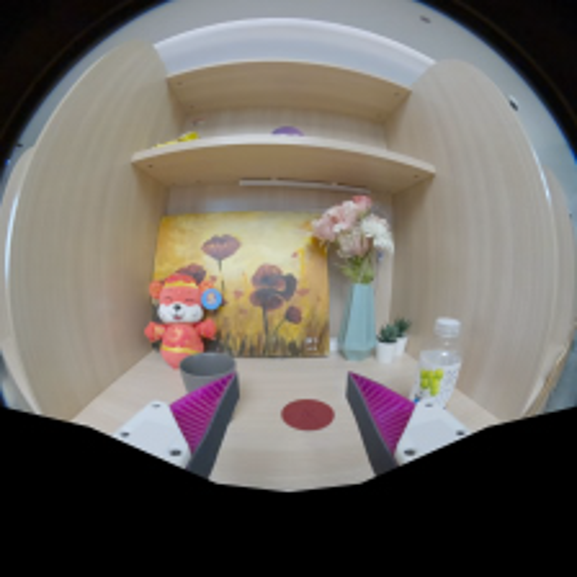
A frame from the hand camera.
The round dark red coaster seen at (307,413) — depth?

approx. 0.337 meters

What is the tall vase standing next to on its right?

The tall vase is next to two small potted plants on its right.

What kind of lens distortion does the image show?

fisheye, with curved edges

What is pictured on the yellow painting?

dark red flowers

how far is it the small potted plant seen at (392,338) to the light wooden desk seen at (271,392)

approx. 0.339 meters

